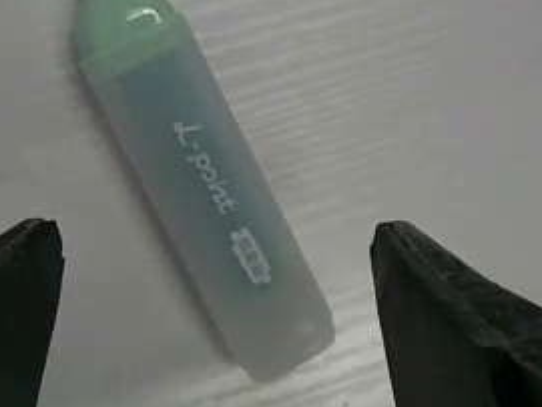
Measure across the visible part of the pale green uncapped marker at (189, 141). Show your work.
Real size ~ 2.6 cm
Endpoints: (128, 174), (233, 119)
Apparent size = sqrt((233 - 128)**2 + (174 - 119)**2) = 119 px
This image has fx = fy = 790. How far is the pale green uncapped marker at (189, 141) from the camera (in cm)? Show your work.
Depth = focal length * real size / apparent size = 790 * 2.6 / 119 = 17.3 cm
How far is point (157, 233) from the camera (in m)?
0.172
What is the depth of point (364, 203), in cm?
18.5
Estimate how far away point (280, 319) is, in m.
0.177
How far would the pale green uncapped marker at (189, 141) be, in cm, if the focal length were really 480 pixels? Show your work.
Depth = focal length * real size / apparent size = 480 * 2.6 / 119 = 10.5 cm
